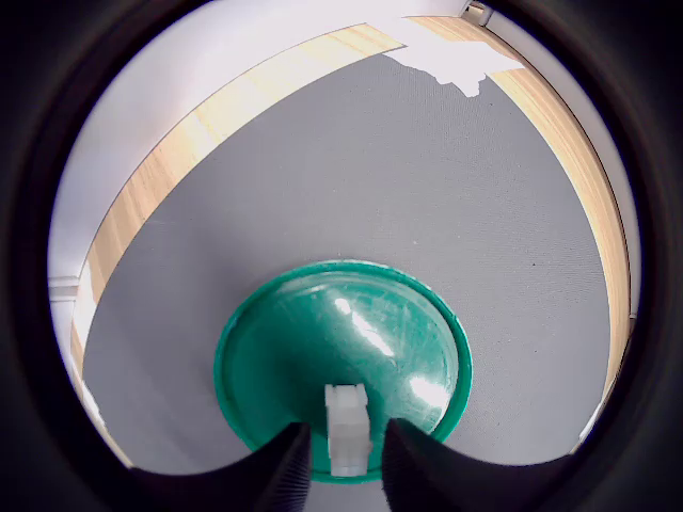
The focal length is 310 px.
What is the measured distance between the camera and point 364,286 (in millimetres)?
90

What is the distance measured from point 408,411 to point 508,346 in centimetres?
4.6

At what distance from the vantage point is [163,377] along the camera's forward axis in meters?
0.090

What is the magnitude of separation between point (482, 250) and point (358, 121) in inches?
2.53

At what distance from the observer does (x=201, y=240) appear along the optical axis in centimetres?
9.4

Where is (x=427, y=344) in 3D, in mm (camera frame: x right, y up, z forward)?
(26, -25, 90)

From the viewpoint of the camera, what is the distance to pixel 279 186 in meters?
0.096

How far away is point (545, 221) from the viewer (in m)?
0.098

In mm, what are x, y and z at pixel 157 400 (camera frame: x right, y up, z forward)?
(-84, -61, 89)

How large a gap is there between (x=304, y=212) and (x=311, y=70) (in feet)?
0.217

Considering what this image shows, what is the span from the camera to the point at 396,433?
0.066 m

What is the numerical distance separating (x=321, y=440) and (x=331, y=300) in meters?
0.052

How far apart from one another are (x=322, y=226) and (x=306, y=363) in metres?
0.043

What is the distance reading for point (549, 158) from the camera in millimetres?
101

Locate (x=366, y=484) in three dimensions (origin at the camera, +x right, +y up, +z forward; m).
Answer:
(0.009, -0.094, 0.089)

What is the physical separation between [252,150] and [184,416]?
0.366 feet

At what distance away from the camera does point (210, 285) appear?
0.306ft

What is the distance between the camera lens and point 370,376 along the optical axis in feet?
0.293
